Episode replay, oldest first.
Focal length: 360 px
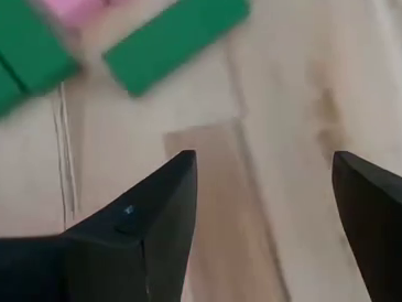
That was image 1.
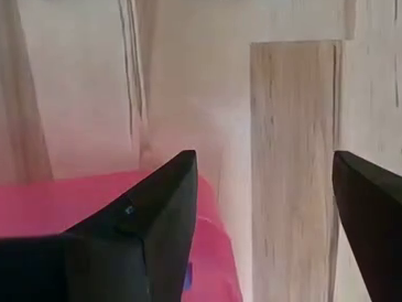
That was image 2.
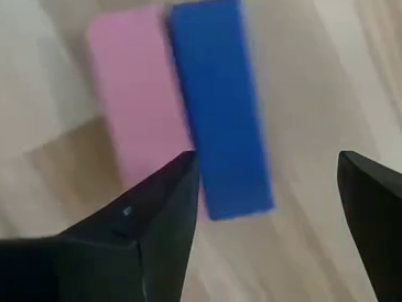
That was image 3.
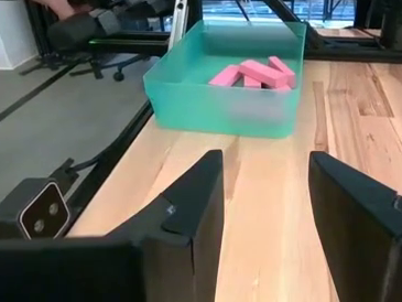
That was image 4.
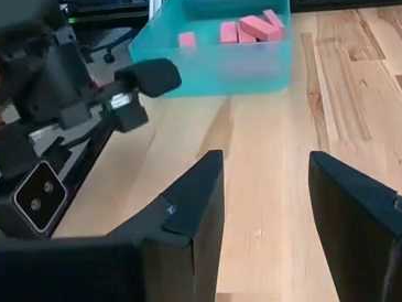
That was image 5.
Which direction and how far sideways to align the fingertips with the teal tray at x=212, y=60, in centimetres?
Probably 4.4 cm to the left.
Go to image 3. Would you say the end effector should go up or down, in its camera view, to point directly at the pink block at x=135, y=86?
In the picture, up.
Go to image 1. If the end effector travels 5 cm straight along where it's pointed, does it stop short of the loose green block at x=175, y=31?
Yes
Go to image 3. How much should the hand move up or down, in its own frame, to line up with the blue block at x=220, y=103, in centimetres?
That's 1.3 cm up, gripper frame.
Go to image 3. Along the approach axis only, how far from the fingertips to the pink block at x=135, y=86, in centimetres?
Something like 1.3 cm.
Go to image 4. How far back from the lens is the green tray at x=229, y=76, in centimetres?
I'd estimate 53.6 cm.
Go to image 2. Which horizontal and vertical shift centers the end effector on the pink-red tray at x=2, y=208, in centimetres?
I'd say 11.3 cm to the left and 4.0 cm down.
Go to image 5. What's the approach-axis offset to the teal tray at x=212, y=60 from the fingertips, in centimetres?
The teal tray at x=212, y=60 is 28.9 cm ahead.
